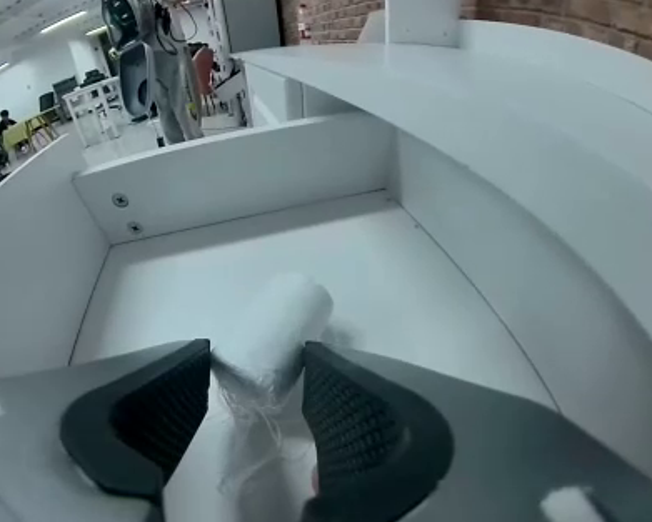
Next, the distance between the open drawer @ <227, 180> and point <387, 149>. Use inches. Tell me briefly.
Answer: Straight-line distance, the open drawer @ <227, 180> to point <387, 149>: 6 in.
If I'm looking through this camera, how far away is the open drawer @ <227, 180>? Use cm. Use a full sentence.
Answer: The camera is separated from the open drawer @ <227, 180> by 19 cm.
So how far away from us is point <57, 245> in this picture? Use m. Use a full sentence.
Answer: Looking through the camera, point <57, 245> is about 0.12 m away.
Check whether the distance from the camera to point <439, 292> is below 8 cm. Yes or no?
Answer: No
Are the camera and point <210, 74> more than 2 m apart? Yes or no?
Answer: Yes
